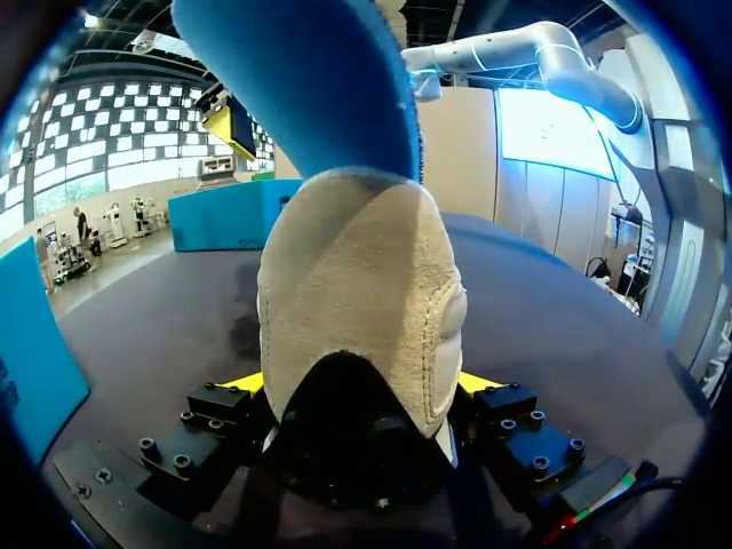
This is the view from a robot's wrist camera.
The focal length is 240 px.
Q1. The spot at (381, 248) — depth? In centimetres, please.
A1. Approx. 6.9 cm.

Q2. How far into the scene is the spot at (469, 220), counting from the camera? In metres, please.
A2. Approx. 0.817 m.

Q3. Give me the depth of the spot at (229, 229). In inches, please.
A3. Approx. 17.6 in.

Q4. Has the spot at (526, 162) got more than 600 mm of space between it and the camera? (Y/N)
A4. Y.

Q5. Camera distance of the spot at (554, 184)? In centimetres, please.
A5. Approx. 164.1 cm.

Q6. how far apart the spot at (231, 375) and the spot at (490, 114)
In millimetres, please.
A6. Approx. 2440 mm.

